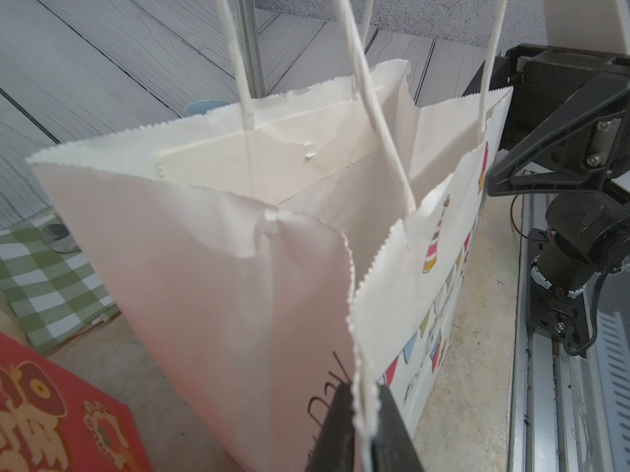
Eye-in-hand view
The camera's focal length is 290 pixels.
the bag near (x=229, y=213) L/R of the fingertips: Left
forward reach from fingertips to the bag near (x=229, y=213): 1.6 centimeters
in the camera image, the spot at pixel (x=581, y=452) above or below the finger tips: Below
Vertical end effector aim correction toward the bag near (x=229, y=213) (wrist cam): Up
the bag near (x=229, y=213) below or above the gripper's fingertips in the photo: Above
